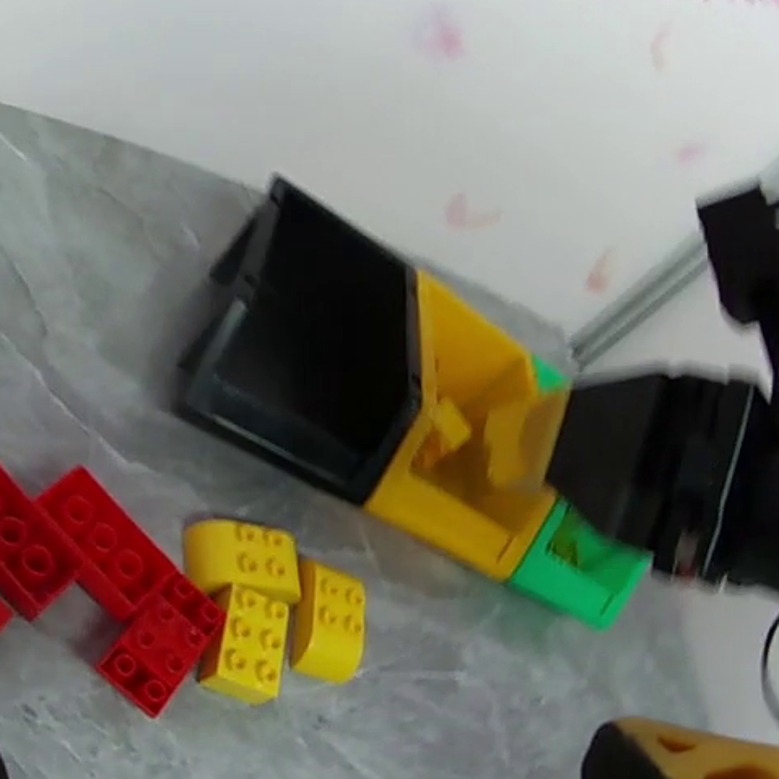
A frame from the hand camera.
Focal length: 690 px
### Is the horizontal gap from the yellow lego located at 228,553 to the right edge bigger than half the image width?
Yes

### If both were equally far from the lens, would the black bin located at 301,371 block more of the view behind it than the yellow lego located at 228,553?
Yes

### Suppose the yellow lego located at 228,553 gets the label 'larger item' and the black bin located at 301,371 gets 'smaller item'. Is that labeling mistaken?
Yes

